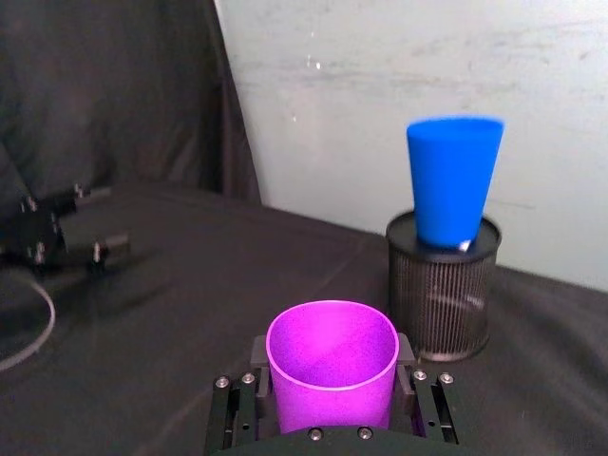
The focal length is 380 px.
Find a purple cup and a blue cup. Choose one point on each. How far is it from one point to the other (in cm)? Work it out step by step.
Purple cup: pixel (332, 351), depth ≈ 16.7 cm
Blue cup: pixel (452, 149), depth ≈ 23.2 cm
Gap across the image ≈ 13.1 cm
Depth gap = 23.2 - 16.7 = 6.5 cm
Total distance = √(gap across the image² + depth gap²) = √(13.1² + 6.5²) = 14.6 cm
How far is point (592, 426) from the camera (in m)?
0.240
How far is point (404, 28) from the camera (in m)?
0.621
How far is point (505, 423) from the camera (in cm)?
24.8
